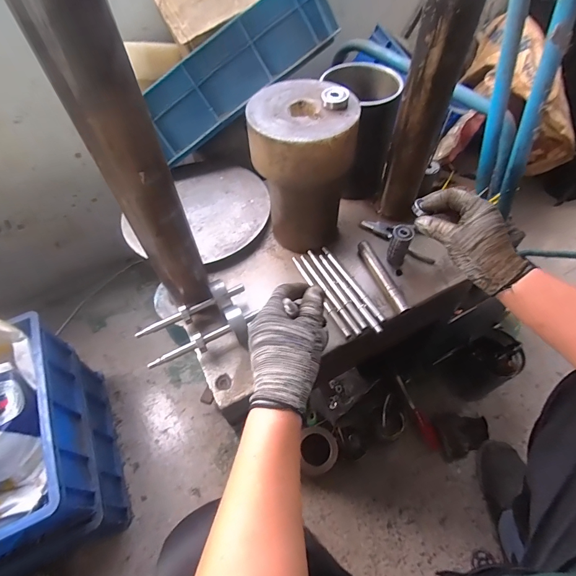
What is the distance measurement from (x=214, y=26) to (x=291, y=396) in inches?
24.86

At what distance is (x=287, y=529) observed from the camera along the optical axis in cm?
31.3

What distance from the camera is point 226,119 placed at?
0.661 m

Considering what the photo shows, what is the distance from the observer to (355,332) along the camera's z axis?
0.507m

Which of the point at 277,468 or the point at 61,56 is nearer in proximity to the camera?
the point at 61,56

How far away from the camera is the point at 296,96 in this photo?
471mm

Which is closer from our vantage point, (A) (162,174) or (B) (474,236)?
(A) (162,174)

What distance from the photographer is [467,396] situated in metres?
0.875

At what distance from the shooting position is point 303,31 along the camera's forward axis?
2.064ft

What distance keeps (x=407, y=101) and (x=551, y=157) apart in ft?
2.675

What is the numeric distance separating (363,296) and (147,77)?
59.7cm

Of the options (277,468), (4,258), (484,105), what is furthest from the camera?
(4,258)

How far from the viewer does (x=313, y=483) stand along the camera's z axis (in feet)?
2.549

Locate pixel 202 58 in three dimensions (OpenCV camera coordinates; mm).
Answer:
(-148, -395, 606)

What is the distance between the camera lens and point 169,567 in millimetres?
356

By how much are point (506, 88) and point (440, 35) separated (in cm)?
22.3

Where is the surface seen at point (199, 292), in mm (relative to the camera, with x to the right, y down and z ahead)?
(-130, 7, 520)

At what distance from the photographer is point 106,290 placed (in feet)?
3.623

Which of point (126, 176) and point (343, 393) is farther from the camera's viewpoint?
point (343, 393)

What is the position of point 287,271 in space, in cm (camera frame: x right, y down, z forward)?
(-0.2, -2.7, 58.2)

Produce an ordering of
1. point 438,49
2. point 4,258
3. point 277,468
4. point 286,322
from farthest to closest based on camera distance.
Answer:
1. point 4,258
2. point 438,49
3. point 286,322
4. point 277,468

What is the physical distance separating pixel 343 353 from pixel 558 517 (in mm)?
600

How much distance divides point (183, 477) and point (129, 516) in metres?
0.129
